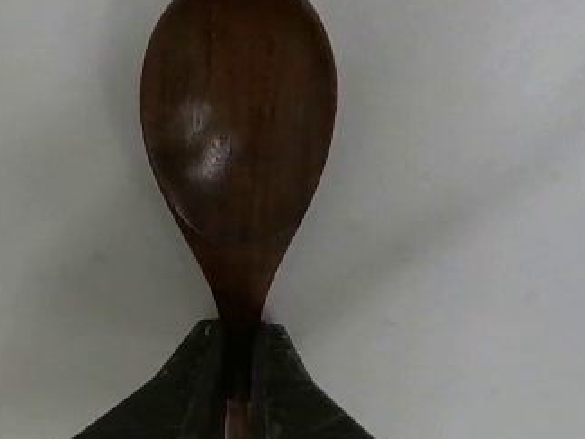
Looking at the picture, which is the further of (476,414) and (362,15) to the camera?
(476,414)

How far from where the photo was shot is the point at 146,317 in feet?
0.49

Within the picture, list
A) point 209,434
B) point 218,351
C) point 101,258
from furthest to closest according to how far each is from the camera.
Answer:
1. point 101,258
2. point 218,351
3. point 209,434

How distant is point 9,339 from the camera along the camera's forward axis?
0.15 metres

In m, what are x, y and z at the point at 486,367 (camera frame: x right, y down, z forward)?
(0.043, 0.033, 0.155)

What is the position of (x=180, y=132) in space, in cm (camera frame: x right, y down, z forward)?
(-1.8, -1.4, 11.3)

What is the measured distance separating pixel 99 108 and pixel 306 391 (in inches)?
2.55

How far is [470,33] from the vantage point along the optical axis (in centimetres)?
12.3

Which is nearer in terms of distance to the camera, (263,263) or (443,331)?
(263,263)

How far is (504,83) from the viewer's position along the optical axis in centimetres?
12.7

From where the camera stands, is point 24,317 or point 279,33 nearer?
point 279,33

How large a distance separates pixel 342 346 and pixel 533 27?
2.88 inches

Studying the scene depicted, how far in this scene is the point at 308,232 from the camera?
140 millimetres

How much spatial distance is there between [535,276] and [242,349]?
6.1cm

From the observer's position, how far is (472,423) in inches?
6.40

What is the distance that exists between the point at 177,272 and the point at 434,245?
5.2 cm

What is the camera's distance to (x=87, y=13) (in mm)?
121

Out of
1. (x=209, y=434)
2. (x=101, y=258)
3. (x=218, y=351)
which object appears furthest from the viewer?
(x=101, y=258)

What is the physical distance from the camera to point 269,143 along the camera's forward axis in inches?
4.47

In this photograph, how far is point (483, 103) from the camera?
12.8cm

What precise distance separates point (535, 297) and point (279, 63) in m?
0.08

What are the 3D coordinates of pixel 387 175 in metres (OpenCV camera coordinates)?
(0.018, -0.008, 0.134)

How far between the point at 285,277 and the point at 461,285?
0.04m
